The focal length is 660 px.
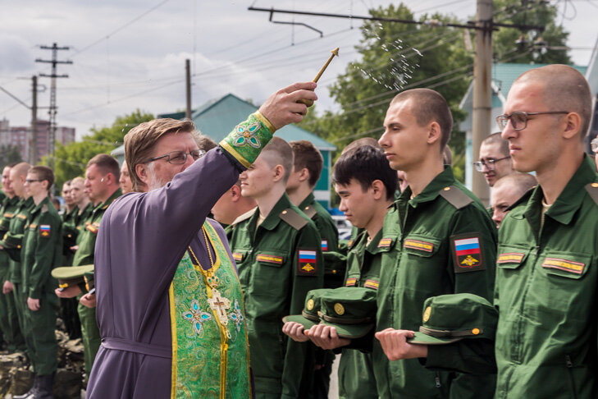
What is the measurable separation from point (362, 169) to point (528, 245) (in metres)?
1.83

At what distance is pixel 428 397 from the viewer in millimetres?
3266

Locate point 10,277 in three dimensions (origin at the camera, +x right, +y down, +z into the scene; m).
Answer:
(-4.26, 1.14, 9.70)

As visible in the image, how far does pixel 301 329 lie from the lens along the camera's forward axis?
142 inches

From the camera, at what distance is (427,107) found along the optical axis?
3.59m

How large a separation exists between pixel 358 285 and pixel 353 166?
0.82 meters

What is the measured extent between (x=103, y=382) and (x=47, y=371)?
5.86 m

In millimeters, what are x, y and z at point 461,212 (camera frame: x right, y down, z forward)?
(827, 65, 3348)

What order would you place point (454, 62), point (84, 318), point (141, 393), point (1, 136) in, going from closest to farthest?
point (141, 393), point (84, 318), point (454, 62), point (1, 136)

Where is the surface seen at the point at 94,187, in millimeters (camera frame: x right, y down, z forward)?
(-2433, -142, 7832)

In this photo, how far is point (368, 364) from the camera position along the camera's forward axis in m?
3.89

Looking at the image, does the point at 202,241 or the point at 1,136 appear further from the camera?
the point at 1,136

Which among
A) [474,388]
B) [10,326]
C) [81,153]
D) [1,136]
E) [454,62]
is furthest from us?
[81,153]

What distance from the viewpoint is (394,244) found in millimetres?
3539

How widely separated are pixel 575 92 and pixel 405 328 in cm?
139

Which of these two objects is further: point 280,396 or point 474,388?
point 280,396

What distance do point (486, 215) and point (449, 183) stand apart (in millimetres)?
268

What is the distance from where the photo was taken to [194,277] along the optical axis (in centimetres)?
272

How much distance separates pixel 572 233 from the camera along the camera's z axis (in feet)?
8.34

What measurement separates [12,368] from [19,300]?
0.95 metres

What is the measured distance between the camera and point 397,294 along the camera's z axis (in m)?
3.39

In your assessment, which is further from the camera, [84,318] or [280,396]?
[84,318]

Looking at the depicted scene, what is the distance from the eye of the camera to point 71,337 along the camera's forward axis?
980 cm
